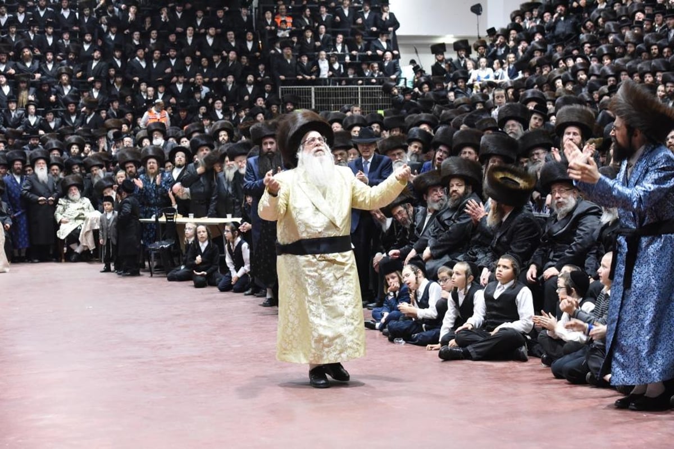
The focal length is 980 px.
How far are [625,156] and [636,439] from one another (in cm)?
160

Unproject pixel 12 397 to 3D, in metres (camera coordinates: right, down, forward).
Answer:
(-2.13, 1.13, 6.45)

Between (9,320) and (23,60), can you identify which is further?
(23,60)

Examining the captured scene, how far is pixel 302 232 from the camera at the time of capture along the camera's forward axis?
6562 millimetres

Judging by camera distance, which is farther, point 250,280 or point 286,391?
point 250,280

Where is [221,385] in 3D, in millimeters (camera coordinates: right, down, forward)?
(-779, 1081, 6605)

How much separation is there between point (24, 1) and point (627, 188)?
22.6 meters

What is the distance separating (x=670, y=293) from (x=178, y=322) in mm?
5495

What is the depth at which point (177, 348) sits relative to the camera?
8.17 metres

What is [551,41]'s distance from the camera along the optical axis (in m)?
21.3

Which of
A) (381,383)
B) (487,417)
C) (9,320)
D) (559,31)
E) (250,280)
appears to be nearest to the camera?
(487,417)

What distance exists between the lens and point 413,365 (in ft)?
23.8

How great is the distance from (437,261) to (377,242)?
1618mm

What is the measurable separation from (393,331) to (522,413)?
111 inches

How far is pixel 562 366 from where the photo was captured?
6.52 m

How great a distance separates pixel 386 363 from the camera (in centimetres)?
738

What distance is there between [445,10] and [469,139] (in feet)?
77.6

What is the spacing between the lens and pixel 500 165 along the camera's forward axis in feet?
27.2

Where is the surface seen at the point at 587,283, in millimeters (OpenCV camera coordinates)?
(1755, 412, 6898)

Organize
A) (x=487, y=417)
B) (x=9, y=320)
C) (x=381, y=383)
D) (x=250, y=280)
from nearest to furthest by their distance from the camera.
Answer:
(x=487, y=417), (x=381, y=383), (x=9, y=320), (x=250, y=280)

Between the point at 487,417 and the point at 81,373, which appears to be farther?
the point at 81,373

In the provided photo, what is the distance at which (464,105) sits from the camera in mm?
15664

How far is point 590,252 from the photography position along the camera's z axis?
7.52 meters
